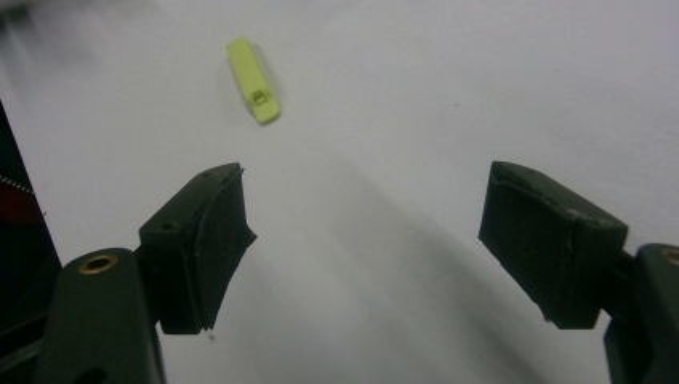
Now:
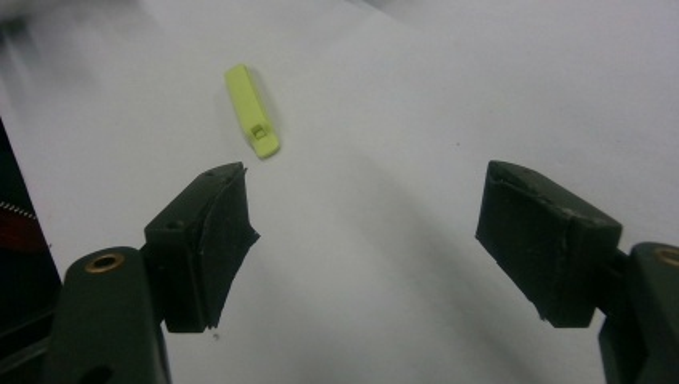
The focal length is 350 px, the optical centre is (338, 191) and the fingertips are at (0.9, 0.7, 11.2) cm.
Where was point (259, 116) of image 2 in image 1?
[261, 82]
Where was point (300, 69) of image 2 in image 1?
[300, 42]
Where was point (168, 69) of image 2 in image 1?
[170, 46]
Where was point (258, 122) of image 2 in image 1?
[259, 88]
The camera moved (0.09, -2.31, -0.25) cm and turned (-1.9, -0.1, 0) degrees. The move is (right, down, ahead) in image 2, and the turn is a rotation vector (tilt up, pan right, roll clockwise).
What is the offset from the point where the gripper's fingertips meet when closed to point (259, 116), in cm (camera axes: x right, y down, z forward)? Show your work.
In image 1: (261, 82)
Lens distortion: small
With the camera's turn undone = (261, 82) rotated by (1.9, 0.1, 0) degrees = (261, 69)
Disparity in y = 69 - 116 = -47 px
Pixels from centre = 69 - 191 = -122 px
Depth = (focal length · move down - pixels from centre · move ahead) / disparity = (350 · (-2.31) - (-122) · (-0.25)) / (-47) = (-808.5 - 30.5) / (-47) = -839 / (-47) = 17.9 cm
Right of the camera = (x - centre x) · depth / focal length = (259 - 338) · 17.9 / 350 = -4.0 cm
Down from the camera = (y - centre y) · depth / focal length = (116 - 191) · 17.9 / 350 = -3.8 cm
Offset = (right, down, depth) - fingertips = (-4.0, -3.8, 17.9) - (0.9, 0.7, 11.2) = (-4.9, -4.5, 6.7) cm
Between the fingers? no
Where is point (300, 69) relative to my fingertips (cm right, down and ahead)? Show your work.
In image 1: (300, 42)
Lens distortion: small
With the camera's turn undone = (300, 42) rotated by (1.9, 0.1, 0) degrees = (300, 28)
Disparity in y = 28 - 69 = -41 px
Pixels from centre = 28 - 191 = -163 px
Depth = (focal length · move down - pixels from centre · move ahead) / disparity = (350 · (-2.31) - (-163) · (-0.25)) / (-41) = (-808.5 - 40.75) / (-41) = -849.25 / (-41) = 20.7 cm
Right of the camera = (x - centre x) · depth / focal length = (300 - 338) · 20.7 / 350 = -2.2 cm
Down from the camera = (y - centre y) · depth / focal length = (69 - 191) · 20.7 / 350 = -7.2 cm
Offset = (right, down, depth) - fingertips = (-2.2, -7.2, 20.7) - (0.9, 0.7, 11.2) = (-3.1, -7.9, 9.5) cm
Between the fingers? no
